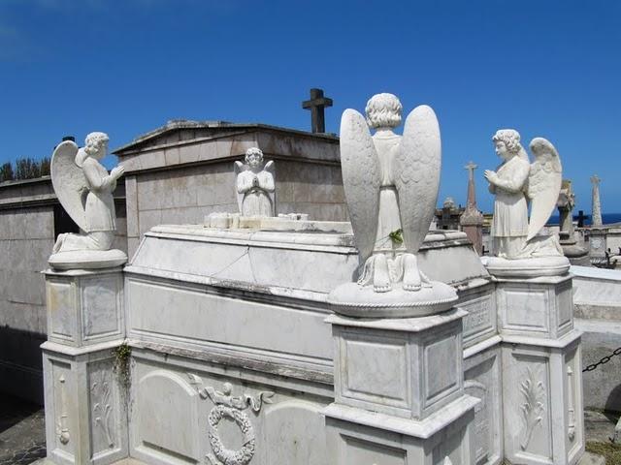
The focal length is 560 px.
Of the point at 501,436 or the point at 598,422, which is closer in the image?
the point at 501,436

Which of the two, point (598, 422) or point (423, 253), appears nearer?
point (423, 253)

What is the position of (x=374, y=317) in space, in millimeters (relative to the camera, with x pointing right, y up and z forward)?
(379, -507, 3361)

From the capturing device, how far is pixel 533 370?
5273 mm

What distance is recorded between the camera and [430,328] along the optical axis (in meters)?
3.30

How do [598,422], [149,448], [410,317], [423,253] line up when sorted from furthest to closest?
[598,422] → [149,448] → [423,253] → [410,317]

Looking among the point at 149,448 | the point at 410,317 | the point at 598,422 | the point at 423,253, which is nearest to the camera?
the point at 410,317

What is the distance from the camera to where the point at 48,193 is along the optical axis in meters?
9.61

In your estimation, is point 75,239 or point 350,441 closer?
point 350,441

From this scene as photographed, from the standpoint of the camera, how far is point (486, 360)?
513 centimetres

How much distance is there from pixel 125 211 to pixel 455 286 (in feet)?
28.1

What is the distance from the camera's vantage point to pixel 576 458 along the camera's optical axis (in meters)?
5.43

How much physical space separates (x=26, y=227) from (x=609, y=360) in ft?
31.5

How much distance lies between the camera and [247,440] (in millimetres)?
4777

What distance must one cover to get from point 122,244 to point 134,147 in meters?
1.98

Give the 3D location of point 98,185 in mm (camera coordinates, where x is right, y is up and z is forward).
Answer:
(-2108, 468, 5602)

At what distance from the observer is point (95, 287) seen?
18.2 feet

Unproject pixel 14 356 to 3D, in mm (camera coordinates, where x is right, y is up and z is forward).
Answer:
(-5352, -2234, 10172)

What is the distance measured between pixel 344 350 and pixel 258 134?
682 cm

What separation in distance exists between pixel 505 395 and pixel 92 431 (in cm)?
403

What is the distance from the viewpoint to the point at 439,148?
3.34 metres

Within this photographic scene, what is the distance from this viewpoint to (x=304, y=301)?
4445 millimetres

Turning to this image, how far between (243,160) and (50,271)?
4.75m
